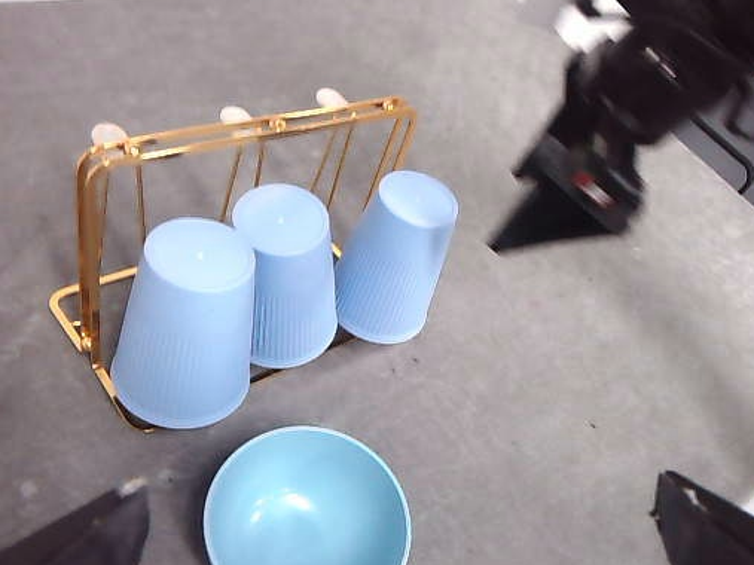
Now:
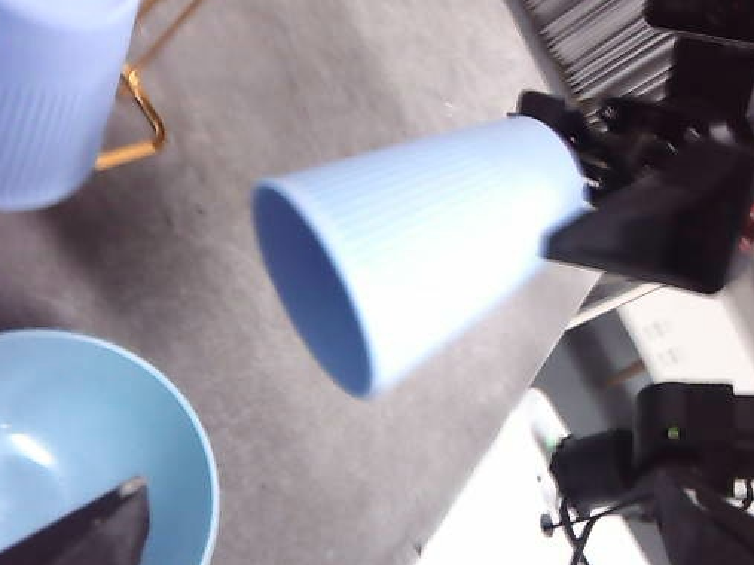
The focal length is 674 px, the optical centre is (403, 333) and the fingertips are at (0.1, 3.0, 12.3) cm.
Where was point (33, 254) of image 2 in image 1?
[309, 398]
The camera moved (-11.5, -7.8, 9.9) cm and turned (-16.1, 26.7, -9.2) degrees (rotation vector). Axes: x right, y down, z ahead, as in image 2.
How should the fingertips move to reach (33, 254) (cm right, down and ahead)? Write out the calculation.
Match in image 1: (309, 398)
Lens distortion: small
Without the rotation = (309, 398) rotated by (16.1, -26.7, 9.2) degrees = (-64, 148)
Disparity in y = 148 - 254 = -106 px
Pixels from centre = 148 - 333 = -185 px
Depth = (focal length * move down - pixels from centre * move ahead) / disparity = (674 * (-7.8) - (-185) * 9.9) / (-106) = (-5257.2 - (-1831.5)) / (-106) = -3425.7 / (-106) = 32.3 cm
Right of the camera = (x - centre x) * depth / focal length = (33 - 403) * 32.3 / 674 = -17.7 cm
Down from the camera = (y - centre y) * depth / focal length = (254 - 333) * 32.3 / 674 = -3.8 cm
From the fingertips = (right, down, depth) - fingertips = (-17.7, -3.8, 32.3) - (0.1, 3.0, 12.3) = (-17.8, -6.8, 20.0) cm
If I closed now, would that point be between the fingertips? no
